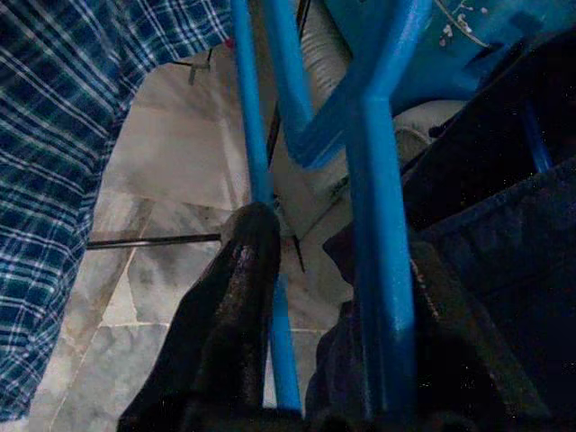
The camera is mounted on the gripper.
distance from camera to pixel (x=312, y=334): 81.2 centimetres.
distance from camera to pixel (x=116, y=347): 66.0 centimetres.
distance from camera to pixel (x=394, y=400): 6.1 centimetres.
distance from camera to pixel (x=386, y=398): 6.1 centimetres.
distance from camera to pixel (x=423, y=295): 6.5 centimetres.
